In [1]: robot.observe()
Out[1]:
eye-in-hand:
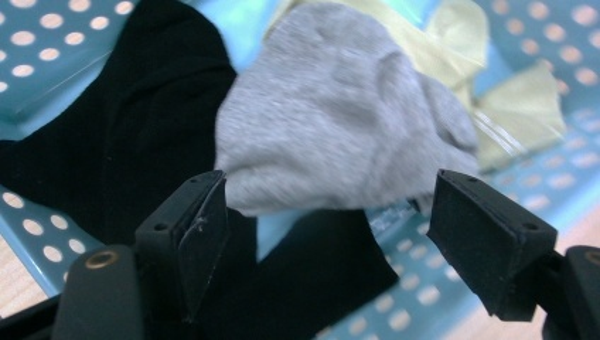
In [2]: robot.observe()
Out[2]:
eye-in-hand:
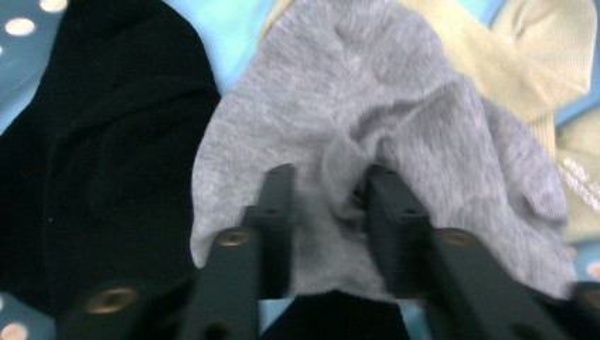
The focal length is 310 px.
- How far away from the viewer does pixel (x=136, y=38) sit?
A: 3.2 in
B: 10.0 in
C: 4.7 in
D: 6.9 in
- C
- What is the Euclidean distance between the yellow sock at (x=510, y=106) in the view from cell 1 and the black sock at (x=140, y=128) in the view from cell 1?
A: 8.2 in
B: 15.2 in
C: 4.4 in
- A
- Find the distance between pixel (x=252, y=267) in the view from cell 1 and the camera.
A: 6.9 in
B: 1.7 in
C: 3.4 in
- A
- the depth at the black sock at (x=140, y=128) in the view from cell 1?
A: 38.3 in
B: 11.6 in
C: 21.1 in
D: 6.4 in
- D
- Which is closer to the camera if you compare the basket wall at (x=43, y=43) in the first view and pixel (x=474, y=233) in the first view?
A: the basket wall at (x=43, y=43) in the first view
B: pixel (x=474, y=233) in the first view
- B
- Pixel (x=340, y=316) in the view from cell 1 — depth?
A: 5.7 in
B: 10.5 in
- A
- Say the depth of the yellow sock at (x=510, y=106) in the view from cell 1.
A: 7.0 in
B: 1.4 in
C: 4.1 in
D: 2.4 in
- A
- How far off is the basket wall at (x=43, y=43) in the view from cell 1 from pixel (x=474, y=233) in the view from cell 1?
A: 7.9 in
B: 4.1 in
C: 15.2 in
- A
